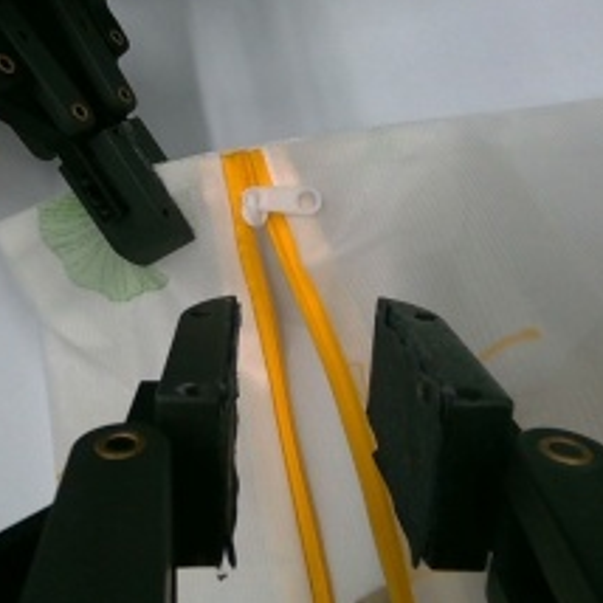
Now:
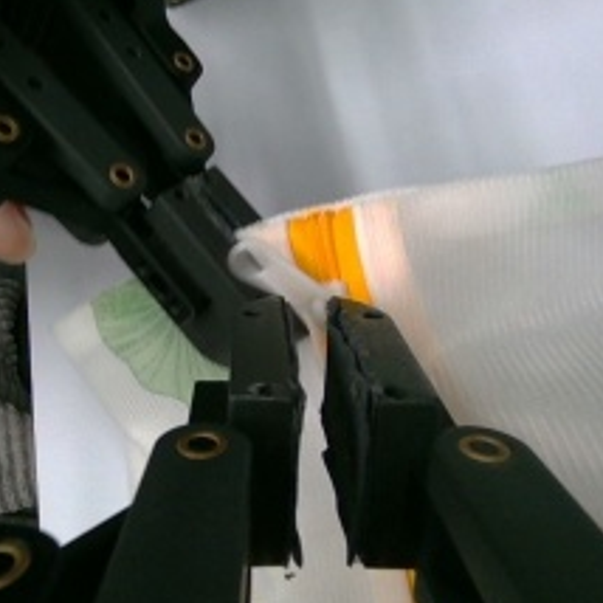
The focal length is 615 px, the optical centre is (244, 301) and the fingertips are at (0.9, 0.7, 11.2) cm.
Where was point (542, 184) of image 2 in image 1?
[389, 137]
